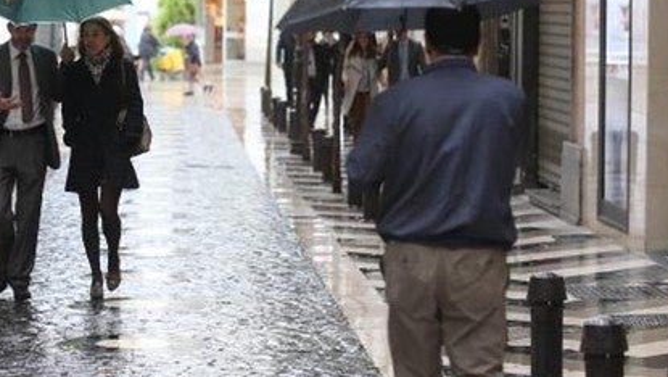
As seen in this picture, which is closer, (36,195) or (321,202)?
(36,195)

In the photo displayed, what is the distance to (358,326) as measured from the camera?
44.8 feet

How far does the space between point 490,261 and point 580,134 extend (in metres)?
14.1

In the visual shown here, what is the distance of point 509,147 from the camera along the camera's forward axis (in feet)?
26.3

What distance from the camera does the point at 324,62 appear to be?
1510 inches

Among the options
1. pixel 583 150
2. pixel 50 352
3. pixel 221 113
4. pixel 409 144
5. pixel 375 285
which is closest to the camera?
pixel 409 144

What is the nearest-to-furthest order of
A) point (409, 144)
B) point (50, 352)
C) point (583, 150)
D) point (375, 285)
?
point (409, 144) → point (50, 352) → point (375, 285) → point (583, 150)

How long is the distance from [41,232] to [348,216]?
3235 mm

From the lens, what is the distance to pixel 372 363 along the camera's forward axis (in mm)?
12189

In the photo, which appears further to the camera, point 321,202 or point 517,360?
point 321,202

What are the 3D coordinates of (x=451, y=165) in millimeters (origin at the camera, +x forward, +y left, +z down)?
(7915, -396, -79)

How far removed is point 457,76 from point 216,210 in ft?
47.4

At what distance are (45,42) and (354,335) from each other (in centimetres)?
3526

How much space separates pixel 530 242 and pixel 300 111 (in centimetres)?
1275

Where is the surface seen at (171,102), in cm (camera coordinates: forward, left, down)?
(5153, 357, -189)

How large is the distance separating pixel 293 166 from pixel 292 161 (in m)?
1.02

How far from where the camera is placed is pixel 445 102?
26.1ft

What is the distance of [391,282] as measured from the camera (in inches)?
317

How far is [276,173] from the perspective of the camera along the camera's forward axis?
92.2ft

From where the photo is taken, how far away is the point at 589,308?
15.1 meters

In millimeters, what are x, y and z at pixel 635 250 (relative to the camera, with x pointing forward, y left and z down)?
(18773, -2401, 494)

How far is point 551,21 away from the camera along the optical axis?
80.0ft

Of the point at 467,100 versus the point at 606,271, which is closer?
the point at 467,100
